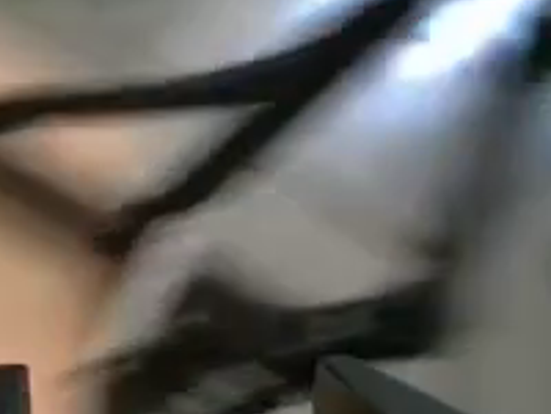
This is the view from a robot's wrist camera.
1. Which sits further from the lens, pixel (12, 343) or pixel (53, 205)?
Pixel (53, 205)
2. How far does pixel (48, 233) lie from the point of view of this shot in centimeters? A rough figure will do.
Approx. 73 cm
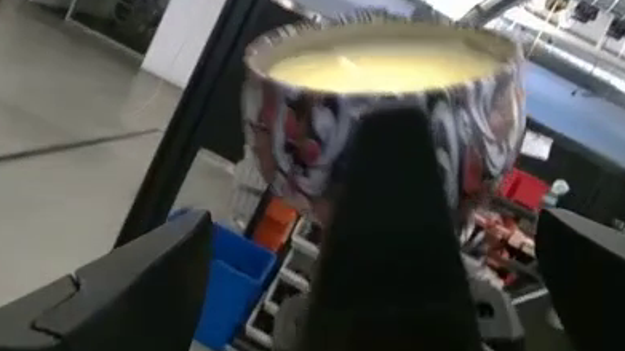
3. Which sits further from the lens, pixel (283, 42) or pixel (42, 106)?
Pixel (42, 106)
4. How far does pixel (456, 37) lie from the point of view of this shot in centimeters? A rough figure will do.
Approx. 12 cm
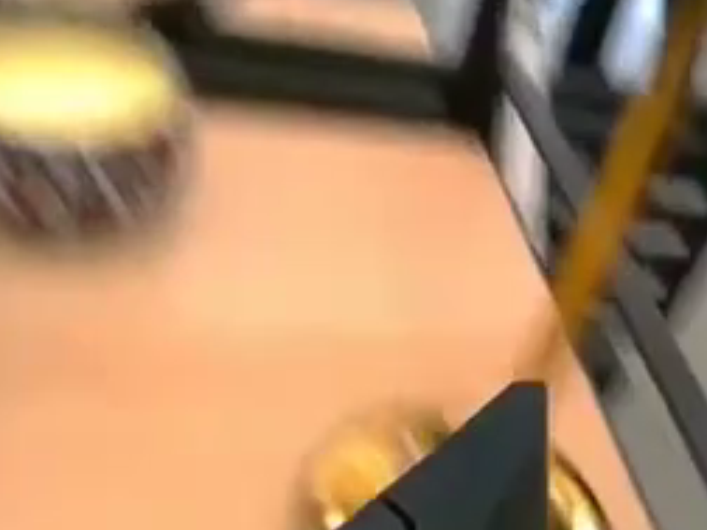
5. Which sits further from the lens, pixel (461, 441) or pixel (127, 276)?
Pixel (127, 276)
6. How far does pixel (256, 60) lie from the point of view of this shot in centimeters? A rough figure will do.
Approx. 59 cm
